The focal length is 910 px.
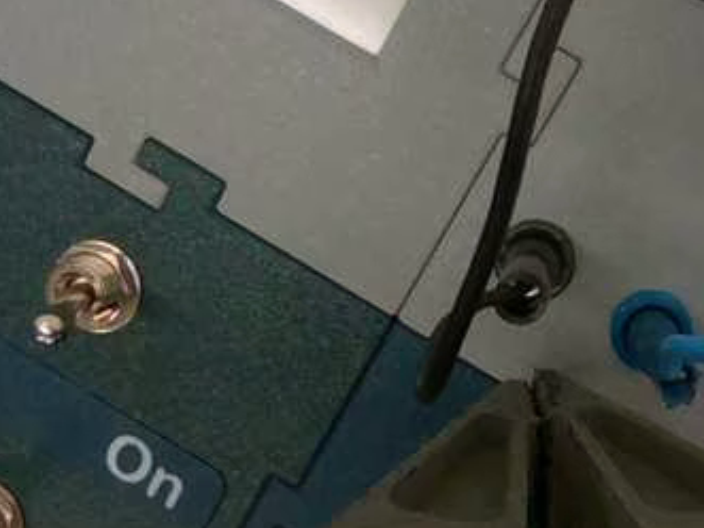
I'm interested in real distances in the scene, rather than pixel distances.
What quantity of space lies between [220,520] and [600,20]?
0.111m

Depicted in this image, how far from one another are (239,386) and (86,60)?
0.205 feet

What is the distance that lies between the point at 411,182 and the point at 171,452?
67 mm

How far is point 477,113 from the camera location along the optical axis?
0.148 meters

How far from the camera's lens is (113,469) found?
17.5cm

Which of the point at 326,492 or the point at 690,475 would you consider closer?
the point at 690,475

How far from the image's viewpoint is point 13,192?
0.171 m

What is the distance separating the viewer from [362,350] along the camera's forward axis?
15.9cm

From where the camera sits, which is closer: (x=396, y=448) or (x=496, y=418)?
(x=496, y=418)

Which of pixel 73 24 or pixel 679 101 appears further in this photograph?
pixel 73 24

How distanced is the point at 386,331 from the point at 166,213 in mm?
44

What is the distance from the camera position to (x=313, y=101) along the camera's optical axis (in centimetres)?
15.5

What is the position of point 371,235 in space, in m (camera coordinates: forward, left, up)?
(0.155, -0.004, 0.005)

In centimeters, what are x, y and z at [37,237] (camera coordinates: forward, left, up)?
(17.1, 5.5, 0.5)

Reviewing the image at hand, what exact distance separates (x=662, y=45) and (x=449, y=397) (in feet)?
0.225

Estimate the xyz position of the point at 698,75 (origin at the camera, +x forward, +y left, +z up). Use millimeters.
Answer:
(137, -55, 30)

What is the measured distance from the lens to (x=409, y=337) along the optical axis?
0.157 meters

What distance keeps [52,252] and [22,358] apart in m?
0.021

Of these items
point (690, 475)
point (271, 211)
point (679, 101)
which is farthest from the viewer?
point (271, 211)

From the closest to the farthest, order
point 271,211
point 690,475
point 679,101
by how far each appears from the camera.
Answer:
point 690,475 → point 679,101 → point 271,211

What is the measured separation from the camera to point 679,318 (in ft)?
0.466

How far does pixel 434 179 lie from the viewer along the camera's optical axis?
0.151 meters

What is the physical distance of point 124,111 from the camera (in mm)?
163
